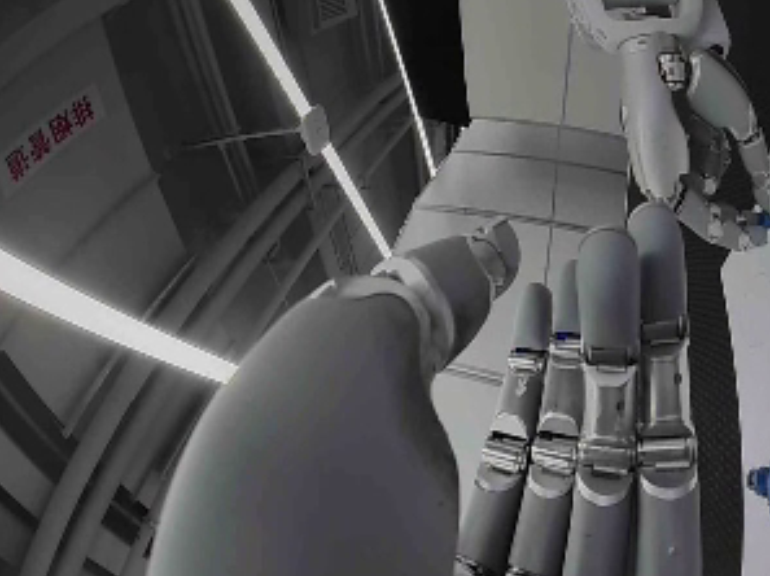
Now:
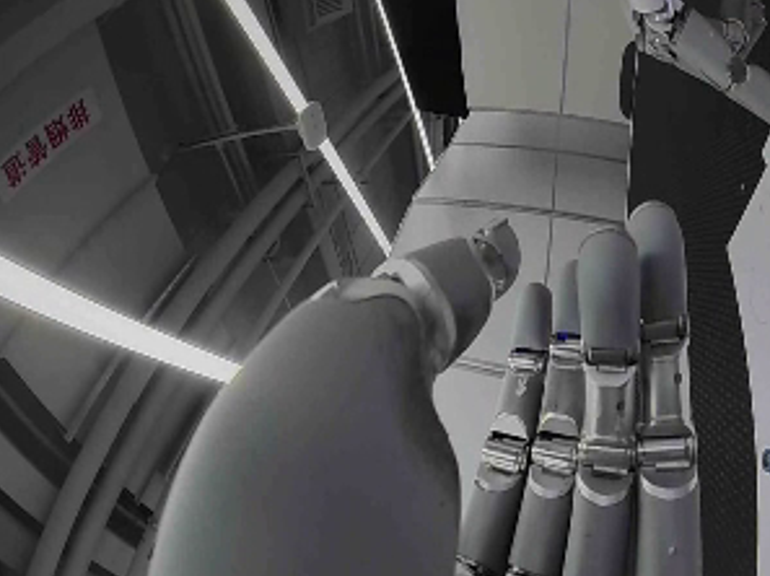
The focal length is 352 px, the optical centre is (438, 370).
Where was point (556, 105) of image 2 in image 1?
[556, 115]
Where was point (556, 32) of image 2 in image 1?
[558, 45]
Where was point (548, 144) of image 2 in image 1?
[548, 154]
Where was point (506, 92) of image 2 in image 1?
[507, 101]
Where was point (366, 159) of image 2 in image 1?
[368, 164]
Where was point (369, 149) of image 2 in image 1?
[370, 153]
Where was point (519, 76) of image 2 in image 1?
[521, 87]
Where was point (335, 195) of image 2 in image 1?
[336, 198]
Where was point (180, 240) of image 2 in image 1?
[180, 238]
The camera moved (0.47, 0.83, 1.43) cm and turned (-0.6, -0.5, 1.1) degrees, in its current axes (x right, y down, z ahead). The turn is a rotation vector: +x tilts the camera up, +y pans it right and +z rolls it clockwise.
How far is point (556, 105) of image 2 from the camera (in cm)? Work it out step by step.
Same point in image 1: (556, 115)
Lens distortion: too large to triangulate
Depth by eye: about 146.5 cm
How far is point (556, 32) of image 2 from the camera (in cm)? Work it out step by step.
Same point in image 1: (558, 45)
Lens distortion: too large to triangulate
Depth by eye: about 119.1 cm
